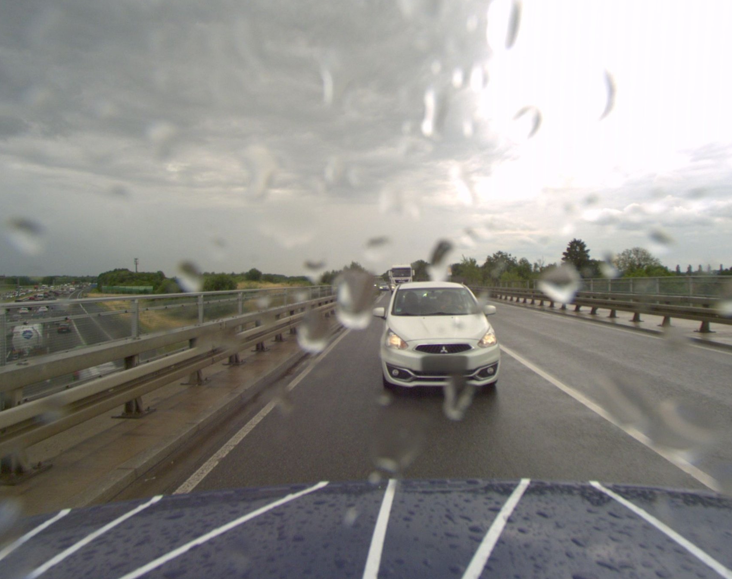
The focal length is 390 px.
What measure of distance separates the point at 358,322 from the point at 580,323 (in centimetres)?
814

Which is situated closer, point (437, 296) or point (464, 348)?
point (464, 348)

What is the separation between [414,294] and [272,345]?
4.47 meters

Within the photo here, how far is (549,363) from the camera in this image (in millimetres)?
7218

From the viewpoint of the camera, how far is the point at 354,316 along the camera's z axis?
1855cm

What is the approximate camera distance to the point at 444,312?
22.9 ft

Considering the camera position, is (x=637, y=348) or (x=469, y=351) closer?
(x=469, y=351)

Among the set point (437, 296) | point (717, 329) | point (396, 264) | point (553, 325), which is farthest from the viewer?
point (396, 264)

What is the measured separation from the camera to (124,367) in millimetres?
4304

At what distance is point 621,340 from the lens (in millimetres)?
9175

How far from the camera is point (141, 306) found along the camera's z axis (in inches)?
246

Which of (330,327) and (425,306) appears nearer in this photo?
(425,306)

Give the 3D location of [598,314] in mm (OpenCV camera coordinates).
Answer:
(9190, 984, 14787)

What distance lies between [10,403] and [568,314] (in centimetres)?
1641

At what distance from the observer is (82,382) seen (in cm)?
378

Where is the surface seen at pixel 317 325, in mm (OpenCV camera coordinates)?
(-1647, 1248, 14014)

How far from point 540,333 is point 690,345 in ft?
11.7

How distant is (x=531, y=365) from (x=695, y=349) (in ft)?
12.6

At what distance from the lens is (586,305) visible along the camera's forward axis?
1404 cm

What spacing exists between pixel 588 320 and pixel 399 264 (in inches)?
1347

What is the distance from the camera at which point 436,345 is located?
5.26 meters

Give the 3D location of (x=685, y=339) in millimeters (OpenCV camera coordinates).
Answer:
(7422, 1161, 8573)

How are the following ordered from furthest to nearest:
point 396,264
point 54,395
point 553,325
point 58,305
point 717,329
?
1. point 58,305
2. point 396,264
3. point 553,325
4. point 717,329
5. point 54,395
